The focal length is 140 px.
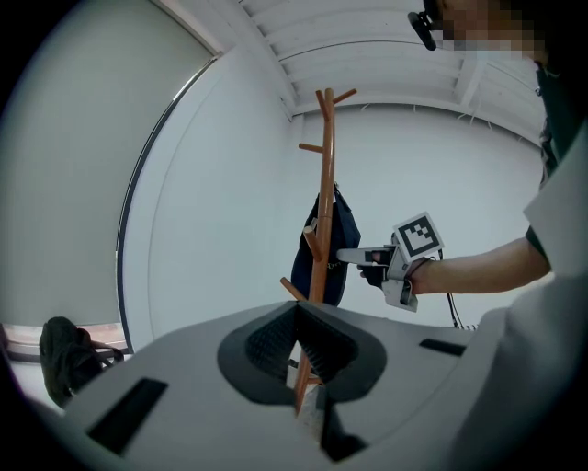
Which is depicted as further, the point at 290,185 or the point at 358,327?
the point at 290,185

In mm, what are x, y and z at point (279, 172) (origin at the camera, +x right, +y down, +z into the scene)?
(-130, -563, 1168)

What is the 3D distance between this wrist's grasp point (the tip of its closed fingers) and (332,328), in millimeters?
45

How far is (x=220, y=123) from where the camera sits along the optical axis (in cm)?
58.4

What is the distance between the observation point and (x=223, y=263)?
715 millimetres

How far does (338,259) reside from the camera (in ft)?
0.94

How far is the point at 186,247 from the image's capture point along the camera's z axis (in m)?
0.53

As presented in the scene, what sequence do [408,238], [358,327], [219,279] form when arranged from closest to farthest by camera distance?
[358,327] → [408,238] → [219,279]

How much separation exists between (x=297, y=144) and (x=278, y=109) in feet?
1.31

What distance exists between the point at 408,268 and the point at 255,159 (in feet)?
3.36

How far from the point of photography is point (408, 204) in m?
0.85

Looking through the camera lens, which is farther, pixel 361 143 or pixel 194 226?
pixel 361 143

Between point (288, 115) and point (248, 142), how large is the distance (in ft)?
2.58

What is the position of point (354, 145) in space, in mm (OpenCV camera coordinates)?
(530, -795, 1045)

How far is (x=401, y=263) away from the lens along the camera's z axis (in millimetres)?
191

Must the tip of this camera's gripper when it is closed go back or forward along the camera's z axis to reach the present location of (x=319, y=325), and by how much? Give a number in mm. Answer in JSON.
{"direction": "back", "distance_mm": 33}

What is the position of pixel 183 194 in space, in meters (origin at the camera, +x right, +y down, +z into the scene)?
(-0.483, -0.178, 0.495)

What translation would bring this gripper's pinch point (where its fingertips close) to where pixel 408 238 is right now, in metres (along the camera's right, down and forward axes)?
(0.174, -0.048, 0.074)

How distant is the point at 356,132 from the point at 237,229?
133.0 centimetres

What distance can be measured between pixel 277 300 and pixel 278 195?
0.94 meters

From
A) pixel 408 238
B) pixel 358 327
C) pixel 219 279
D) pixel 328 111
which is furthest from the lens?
pixel 219 279

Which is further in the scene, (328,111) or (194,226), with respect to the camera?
(194,226)

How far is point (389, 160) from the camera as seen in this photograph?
36.31 inches

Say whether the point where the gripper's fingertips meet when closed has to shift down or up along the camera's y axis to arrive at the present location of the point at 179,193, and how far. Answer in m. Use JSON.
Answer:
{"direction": "up", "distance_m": 0.233}

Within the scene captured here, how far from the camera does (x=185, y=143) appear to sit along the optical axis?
0.45 metres

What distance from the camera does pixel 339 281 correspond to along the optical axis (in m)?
0.28

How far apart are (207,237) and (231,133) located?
0.62m
